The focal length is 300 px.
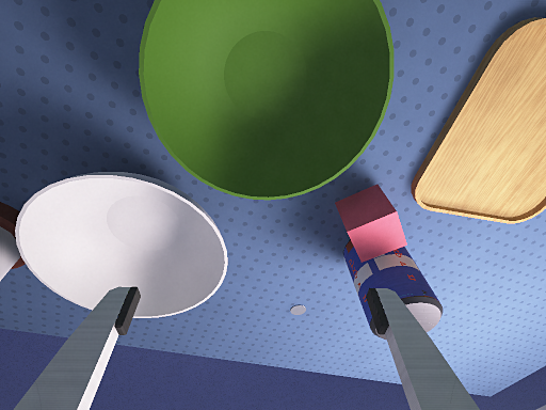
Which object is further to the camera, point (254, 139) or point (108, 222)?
point (108, 222)

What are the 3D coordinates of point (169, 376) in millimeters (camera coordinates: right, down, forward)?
(-842, 1386, 2393)

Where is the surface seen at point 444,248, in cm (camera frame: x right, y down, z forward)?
(23.1, 5.8, 40.0)

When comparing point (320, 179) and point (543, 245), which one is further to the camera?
point (543, 245)

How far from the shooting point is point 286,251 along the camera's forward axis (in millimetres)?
381

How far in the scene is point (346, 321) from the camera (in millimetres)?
485

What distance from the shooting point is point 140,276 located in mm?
360

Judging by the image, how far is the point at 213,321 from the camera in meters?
0.457

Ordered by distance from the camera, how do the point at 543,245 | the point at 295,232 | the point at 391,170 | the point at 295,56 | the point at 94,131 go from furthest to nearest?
the point at 543,245 → the point at 295,232 → the point at 391,170 → the point at 94,131 → the point at 295,56

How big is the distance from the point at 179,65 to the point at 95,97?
90mm

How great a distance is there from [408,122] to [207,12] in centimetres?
20.5

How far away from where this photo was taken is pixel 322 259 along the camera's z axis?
1.296 feet

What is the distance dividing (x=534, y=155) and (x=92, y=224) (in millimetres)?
488

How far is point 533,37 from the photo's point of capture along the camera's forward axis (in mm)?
252

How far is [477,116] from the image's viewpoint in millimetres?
290

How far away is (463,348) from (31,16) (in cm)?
76.8

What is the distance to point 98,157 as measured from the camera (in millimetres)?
288
